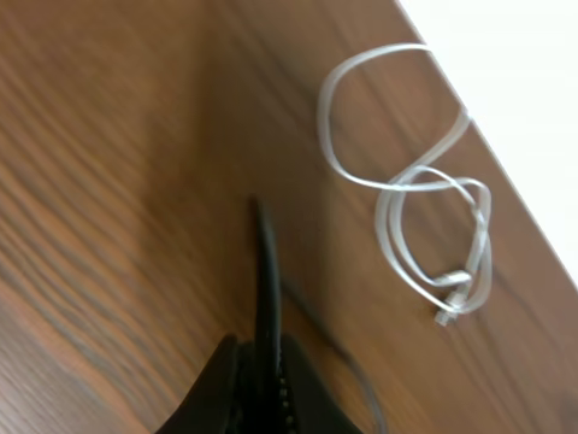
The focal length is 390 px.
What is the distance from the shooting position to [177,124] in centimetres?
22.9

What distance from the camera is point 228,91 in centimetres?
24.7

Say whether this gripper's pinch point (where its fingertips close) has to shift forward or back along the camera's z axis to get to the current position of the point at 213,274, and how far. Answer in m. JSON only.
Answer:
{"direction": "forward", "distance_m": 0.133}

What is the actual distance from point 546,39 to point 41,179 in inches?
13.19

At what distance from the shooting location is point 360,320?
274mm

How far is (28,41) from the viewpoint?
195 mm

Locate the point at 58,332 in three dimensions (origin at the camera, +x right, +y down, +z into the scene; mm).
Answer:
(-115, 58, 186)

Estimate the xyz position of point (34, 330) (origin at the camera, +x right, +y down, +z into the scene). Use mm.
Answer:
(-125, 56, 181)

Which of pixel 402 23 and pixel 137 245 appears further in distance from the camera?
pixel 402 23

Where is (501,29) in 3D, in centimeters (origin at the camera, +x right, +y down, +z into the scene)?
(15.4, -13.7, 29.6)

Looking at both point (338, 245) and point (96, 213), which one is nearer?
point (96, 213)

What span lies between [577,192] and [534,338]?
13.1 centimetres

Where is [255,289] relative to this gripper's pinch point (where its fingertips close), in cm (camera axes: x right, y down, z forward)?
(-1.2, 1.1, 14.4)

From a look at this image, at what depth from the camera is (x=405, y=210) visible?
30.5 cm

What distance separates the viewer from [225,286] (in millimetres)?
230

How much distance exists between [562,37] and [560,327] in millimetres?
255

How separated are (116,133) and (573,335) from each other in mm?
435

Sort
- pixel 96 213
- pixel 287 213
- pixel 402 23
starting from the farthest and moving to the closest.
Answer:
pixel 402 23, pixel 287 213, pixel 96 213

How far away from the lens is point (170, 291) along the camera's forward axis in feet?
0.705

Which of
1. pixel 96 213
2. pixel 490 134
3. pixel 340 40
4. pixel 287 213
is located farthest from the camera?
pixel 490 134

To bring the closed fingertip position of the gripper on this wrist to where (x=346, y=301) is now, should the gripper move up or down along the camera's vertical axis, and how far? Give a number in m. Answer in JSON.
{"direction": "down", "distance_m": 0.024}

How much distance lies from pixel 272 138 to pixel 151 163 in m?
0.082

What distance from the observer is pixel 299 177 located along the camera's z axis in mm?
265

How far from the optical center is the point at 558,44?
28.1cm

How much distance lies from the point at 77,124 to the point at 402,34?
0.866 ft

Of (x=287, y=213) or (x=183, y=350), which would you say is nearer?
(x=183, y=350)

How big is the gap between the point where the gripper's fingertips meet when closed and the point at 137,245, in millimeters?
138
